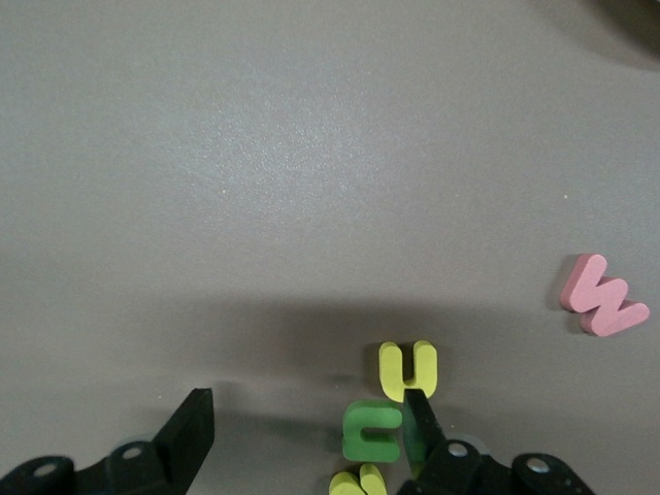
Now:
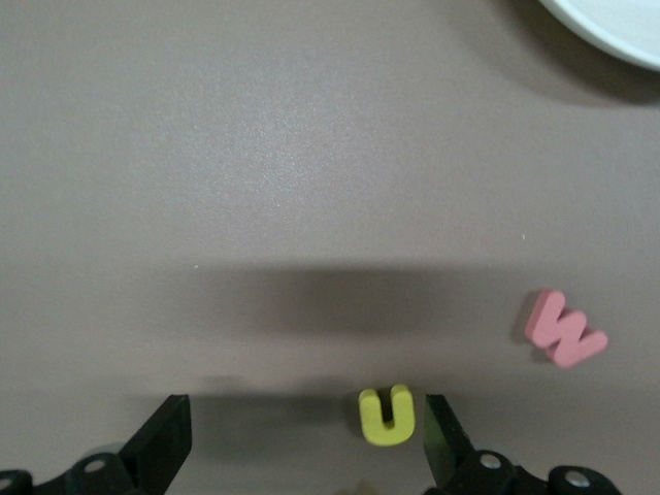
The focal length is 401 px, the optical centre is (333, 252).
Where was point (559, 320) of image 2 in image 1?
[599, 285]
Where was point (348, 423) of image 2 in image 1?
[365, 377]
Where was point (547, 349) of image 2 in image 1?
[583, 314]
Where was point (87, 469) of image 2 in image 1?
on the gripper
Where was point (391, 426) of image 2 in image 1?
[412, 382]
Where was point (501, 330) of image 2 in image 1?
[535, 292]
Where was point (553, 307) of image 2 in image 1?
[593, 272]
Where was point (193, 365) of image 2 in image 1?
[208, 297]
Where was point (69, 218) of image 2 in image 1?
[99, 130]
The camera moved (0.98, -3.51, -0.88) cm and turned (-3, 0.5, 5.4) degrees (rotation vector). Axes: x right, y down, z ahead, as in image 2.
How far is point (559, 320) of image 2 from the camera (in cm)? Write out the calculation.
Match in image 1: (599, 285)
Lens distortion: small
With the camera's turn undone = (599, 285) rotated by (3, -0.5, -5.4) degrees = (595, 239)
Parallax in y = 239 - 320 = -81 px
Pixels from centre = 239 - 252 = -13 px
Depth = (focal length × move down - pixels from centre × move ahead) / parallax = (401 × (-3.51) - (-13) × (-0.88)) / (-81) = (-1407.51 - 11.44) / (-81) = -1418.95 / (-81) = 17.5 cm
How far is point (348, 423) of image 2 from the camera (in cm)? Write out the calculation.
Match in image 1: (365, 377)
Lens distortion: small
With the camera's turn undone = (365, 377) rotated by (3, -0.5, -5.4) degrees = (372, 351)
Parallax in y = 351 - 423 = -72 px
Pixels from centre = 351 - 252 = 99 px
Depth = (focal length × move down - pixels from centre × move ahead) / parallax = (401 × (-3.51) - 99 × (-0.88)) / (-72) = (-1407.51 - (-87.12)) / (-72) = -1320.39 / (-72) = 18.3 cm
